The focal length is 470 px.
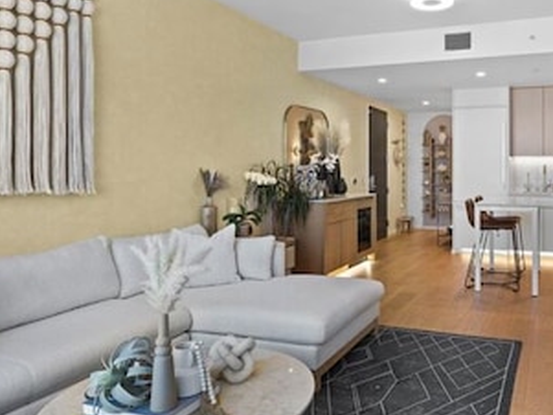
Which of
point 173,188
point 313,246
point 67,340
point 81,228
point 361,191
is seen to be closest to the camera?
point 67,340

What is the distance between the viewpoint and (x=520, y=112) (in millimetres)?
6278

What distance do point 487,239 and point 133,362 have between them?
18.5 feet

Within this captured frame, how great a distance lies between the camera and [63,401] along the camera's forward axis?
2053 mm

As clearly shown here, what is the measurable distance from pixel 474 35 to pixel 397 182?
15.0ft

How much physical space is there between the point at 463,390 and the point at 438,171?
716 centimetres

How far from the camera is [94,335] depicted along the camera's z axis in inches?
106

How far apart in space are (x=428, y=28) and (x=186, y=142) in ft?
9.17

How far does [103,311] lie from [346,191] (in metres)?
3.85

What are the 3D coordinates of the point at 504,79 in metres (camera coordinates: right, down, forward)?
(3.06, -1.73, 5.75)

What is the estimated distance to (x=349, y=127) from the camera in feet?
23.2

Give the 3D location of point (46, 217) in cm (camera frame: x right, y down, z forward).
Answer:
(-137, 4, 346)

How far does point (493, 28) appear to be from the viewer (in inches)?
176

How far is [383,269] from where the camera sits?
5.99 meters

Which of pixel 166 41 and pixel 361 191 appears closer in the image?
pixel 166 41

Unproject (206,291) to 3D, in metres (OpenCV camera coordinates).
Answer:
(-0.42, 0.55, 3.46)

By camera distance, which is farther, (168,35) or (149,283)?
(168,35)

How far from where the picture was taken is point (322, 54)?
563cm

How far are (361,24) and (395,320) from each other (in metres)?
3.10

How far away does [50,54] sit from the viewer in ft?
11.1

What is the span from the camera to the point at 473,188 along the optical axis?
6.63 m

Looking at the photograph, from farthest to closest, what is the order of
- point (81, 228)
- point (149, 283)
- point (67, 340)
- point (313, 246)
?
point (313, 246) > point (81, 228) > point (67, 340) > point (149, 283)

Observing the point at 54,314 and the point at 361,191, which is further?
the point at 361,191
